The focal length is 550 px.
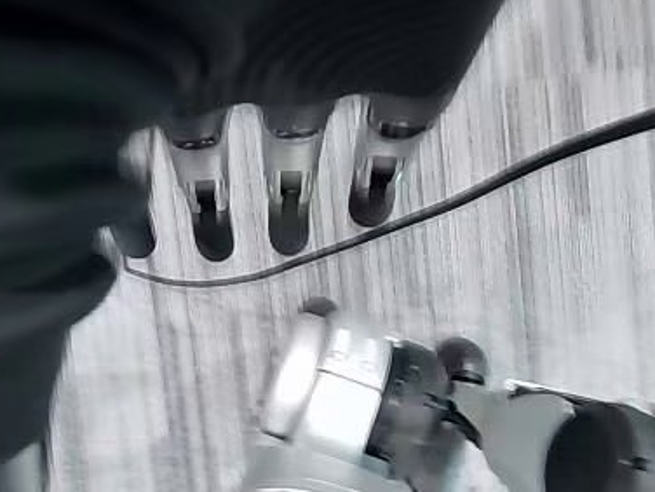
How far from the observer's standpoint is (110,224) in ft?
0.216

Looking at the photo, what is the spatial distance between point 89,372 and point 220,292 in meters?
0.179

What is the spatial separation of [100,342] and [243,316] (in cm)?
16.8

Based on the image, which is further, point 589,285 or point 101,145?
point 589,285

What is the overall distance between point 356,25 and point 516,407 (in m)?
0.378

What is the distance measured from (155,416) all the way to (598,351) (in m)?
0.530

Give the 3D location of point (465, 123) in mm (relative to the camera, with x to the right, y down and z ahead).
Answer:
(150, -133, 661)

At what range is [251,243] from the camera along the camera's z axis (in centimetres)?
62.5

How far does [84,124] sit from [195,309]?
579 mm

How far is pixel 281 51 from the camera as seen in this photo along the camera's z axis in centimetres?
6.7

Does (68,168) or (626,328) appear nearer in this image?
(68,168)

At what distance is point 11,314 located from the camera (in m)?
0.060

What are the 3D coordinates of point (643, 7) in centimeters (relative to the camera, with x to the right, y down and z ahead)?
(34.8, -26.0, 70.8)

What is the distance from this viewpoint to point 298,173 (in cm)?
20.3

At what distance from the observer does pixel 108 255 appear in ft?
0.228

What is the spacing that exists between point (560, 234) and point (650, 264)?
4.52 inches

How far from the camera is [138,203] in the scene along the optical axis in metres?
0.069

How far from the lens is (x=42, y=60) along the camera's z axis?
0.161 ft

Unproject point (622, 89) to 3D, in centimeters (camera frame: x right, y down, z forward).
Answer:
(32.7, -17.0, 69.8)

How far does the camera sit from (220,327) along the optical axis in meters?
0.616
